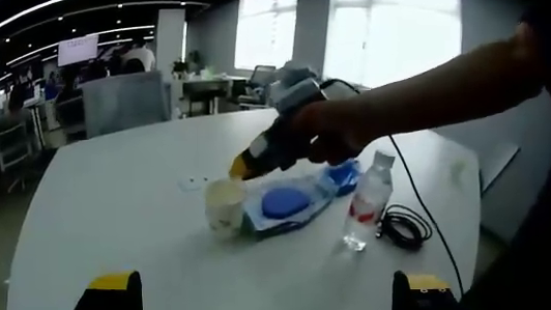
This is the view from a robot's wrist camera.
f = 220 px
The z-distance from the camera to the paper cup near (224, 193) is 31.1 cm.
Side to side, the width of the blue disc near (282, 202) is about 9.3 cm.
